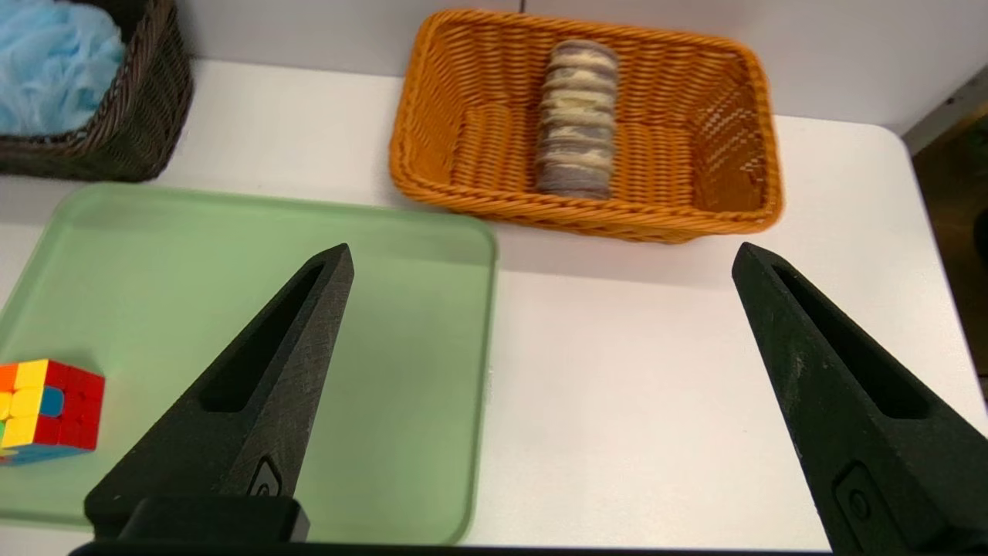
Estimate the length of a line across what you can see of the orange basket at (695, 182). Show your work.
Real span ≈ 29.5 cm
Edges: (399, 106), (775, 150)
Apparent span = √((775 − 399)² + (150 − 106)²) = 379 px
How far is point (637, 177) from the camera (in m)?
0.465
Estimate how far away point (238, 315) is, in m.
0.404
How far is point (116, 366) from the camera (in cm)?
38.2
